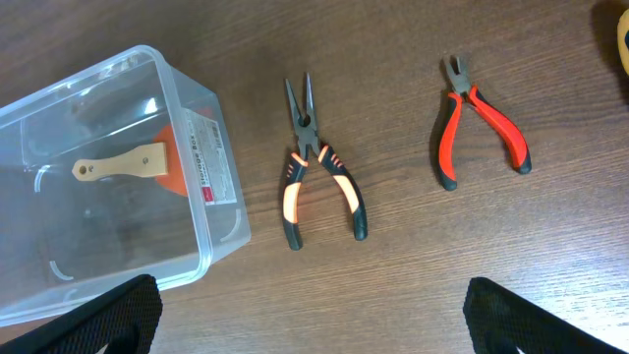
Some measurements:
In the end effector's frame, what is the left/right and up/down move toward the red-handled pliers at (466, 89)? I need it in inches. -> 5.1 inches to the right, 1.0 inches up
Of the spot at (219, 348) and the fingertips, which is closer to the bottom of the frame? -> the spot at (219, 348)
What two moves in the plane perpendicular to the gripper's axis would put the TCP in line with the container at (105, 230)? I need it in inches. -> 9.7 inches to the left, 5.6 inches down
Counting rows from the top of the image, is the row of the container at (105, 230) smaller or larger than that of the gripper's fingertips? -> smaller
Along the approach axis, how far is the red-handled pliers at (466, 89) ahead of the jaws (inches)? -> 7.9 inches
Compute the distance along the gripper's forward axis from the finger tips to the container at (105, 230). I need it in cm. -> 24.1 centimetres
